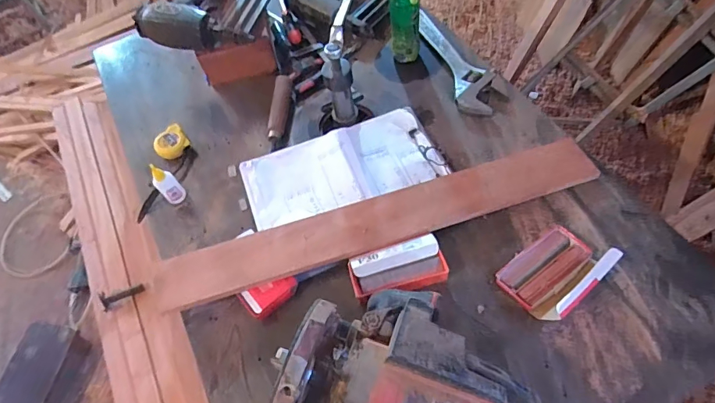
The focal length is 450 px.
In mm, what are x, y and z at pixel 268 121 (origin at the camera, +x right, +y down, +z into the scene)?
(-160, -145, 816)

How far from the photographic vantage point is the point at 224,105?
2.941ft

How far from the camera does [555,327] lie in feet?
1.964

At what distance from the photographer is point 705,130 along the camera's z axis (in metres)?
1.227

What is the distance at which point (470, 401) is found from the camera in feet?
1.559

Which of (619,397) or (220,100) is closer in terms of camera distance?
(619,397)

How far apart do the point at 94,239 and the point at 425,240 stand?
1.911 feet

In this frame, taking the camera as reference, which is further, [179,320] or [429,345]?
[179,320]

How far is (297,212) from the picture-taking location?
28.14 inches

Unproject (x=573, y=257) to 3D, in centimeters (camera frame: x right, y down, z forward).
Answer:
(29.9, 7.7, 62.5)

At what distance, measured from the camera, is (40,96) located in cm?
211.1

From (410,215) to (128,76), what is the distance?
69.9 cm

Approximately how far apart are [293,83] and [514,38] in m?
1.245

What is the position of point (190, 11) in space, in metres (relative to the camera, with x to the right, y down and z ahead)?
(-0.303, -0.344, 0.817)

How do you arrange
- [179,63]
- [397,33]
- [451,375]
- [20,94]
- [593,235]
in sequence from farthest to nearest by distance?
1. [20,94]
2. [179,63]
3. [397,33]
4. [593,235]
5. [451,375]

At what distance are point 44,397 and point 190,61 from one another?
1096 mm

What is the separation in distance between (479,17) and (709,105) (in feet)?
3.187

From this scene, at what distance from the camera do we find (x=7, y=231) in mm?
1798

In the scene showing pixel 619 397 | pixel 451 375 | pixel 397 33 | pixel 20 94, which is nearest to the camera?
pixel 451 375

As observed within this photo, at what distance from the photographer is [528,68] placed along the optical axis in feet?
5.501

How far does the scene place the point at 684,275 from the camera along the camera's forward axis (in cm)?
60.6

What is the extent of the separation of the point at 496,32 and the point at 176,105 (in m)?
1.408

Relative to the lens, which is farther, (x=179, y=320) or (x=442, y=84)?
(x=442, y=84)
